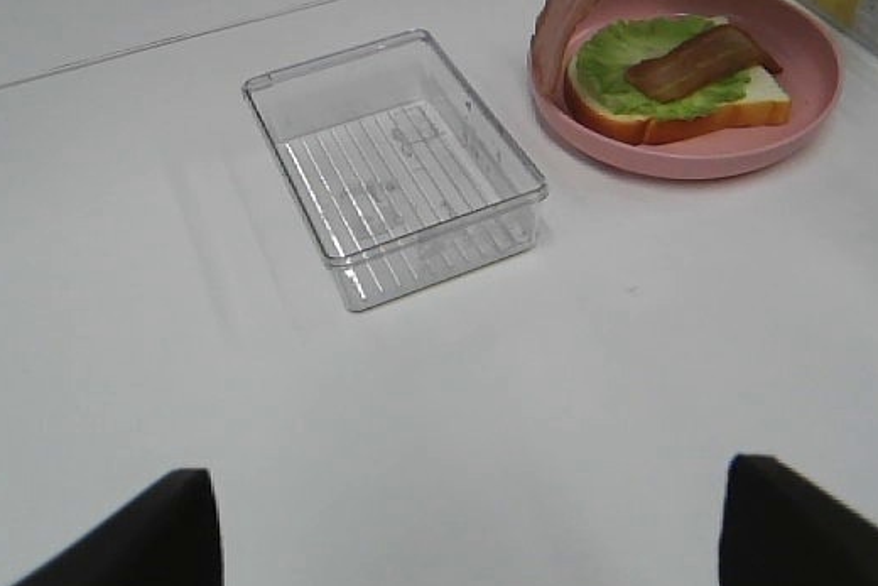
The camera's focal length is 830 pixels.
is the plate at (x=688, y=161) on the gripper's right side yes
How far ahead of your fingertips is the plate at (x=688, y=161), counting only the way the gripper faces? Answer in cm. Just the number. 40.8
